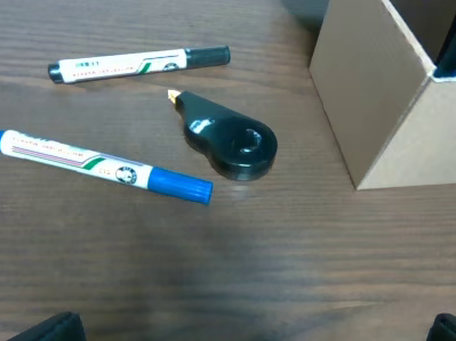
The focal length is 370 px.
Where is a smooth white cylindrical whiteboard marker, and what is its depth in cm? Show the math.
Pixel: (71, 71)
Endpoints: (48, 73), (230, 56)
Span in pixels = √((230 − 48)² + (73 − 56)²) = 183 px
True span ≈ 14.0 cm
Depth = focal length × true span ÷ span in pixels = 370 × 14.0 ÷ 183 = 28.3 cm
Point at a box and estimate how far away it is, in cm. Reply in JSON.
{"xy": [429, 129], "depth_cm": 20.9}
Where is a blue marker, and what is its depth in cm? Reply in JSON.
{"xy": [88, 162], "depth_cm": 22.6}
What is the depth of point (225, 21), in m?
0.36
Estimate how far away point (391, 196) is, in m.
0.26
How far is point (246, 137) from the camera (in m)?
0.25
